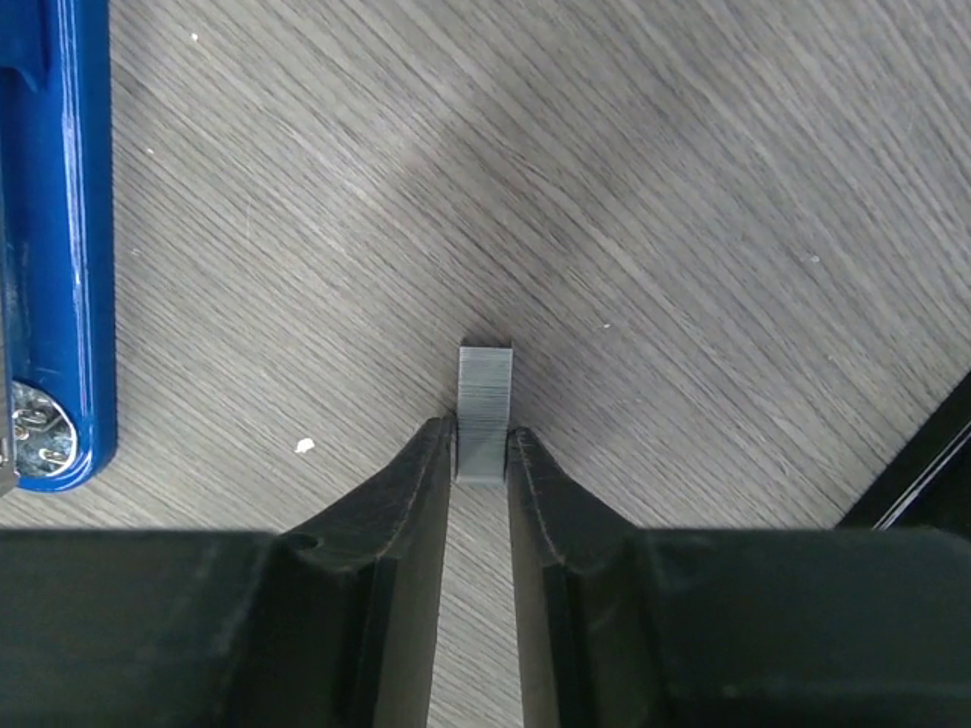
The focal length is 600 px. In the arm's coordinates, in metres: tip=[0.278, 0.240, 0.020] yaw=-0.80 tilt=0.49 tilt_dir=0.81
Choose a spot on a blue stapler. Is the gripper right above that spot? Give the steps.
Blue stapler: at (58, 423)
Going straight down, the gripper lands at: (476, 435)
Error right in the image ≈ -0.104 m
Error up in the image ≈ 0.002 m
Image right, in the arm's axes = (cos(yaw), sin(yaw)) = (cos(-0.80), sin(-0.80)) = (0.697, -0.717)
Image up, in the arm's axes = (-sin(yaw), cos(yaw)) = (0.717, 0.697)
Move = error right · image right + error up · image up = -0.104 · (0.697, -0.717) + 0.002 · (0.717, 0.697) = (-0.071, 0.076) m
New position = tip + move = (0.278, 0.240) + (-0.071, 0.076) = (0.207, 0.316) m
Length of the move = √((-0.071)² + 0.076²) = 0.104 m
Lined up (within 0.02 m)? 0.104 ≥ 0.02, so no
